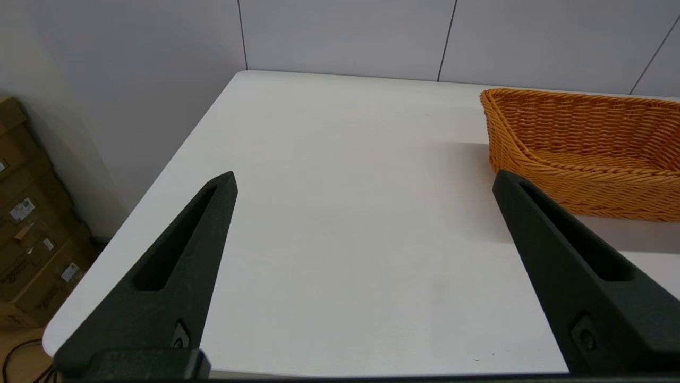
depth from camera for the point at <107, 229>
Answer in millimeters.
1093 millimeters
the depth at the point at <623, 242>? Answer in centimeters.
38.4 centimeters
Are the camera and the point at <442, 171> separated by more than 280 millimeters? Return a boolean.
True
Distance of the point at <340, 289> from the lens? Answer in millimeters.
320 millimeters
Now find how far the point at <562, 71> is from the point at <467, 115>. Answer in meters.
0.260 meters
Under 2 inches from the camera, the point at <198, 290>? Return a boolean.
False
